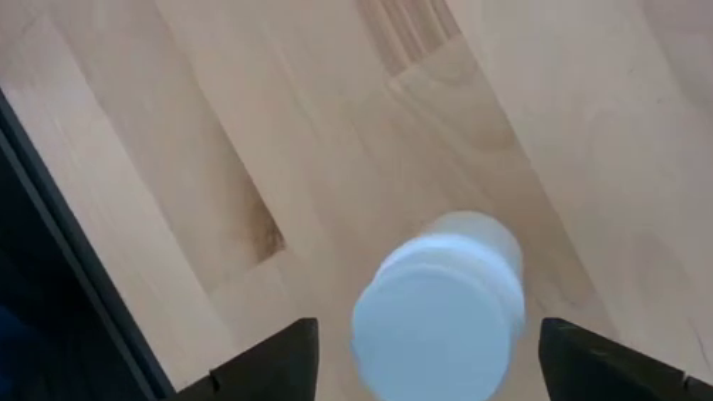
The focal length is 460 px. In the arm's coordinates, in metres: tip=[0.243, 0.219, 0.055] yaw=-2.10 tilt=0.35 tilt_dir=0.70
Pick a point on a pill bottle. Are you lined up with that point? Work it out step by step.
Pill bottle: pixel (441, 330)
Spot straight below the gripper: (427, 335)
Gap right in the image ≈ 0.005 m
Gap up in the image ≈ 0.007 m
Image right, in the arm's axes = (cos(yaw), sin(yaw)) = (cos(-2.10), sin(-2.10)) = (-0.505, -0.863)
Image up, in the arm's axes = (-sin(yaw), cos(yaw)) = (0.863, -0.505)
Move = gap right × image right + gap up × image up = 0.005 × (-0.505, -0.863) + 0.007 × (0.863, -0.505) = (0.004, -0.008) m
Target = tip + move = (0.243, 0.219) + (0.004, -0.008) = (0.247, 0.211) m
Distance to move = √(0.004² + (-0.008)²) = 0.009 m
Lined up (within 0.02 m)? 0.009 < 0.02, so yes
